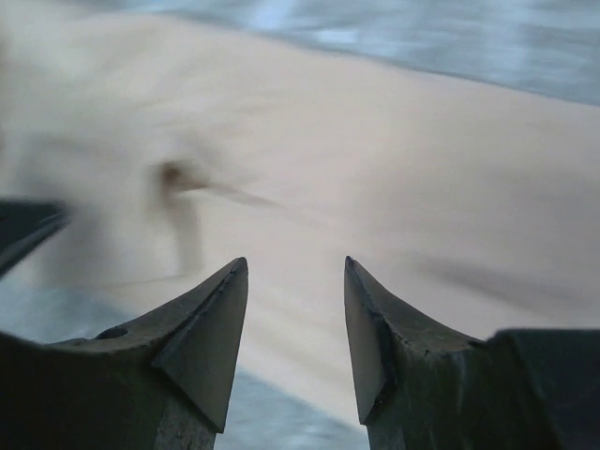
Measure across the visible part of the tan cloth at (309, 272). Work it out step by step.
Real size ≈ 22.4 cm
Opposite edges: (285, 388), (355, 58)
Size in pixels = √((355 - 285)² + (388 - 58)²) = 337 px
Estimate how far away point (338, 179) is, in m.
0.229
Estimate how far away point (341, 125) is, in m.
0.224
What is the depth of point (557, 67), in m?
0.186
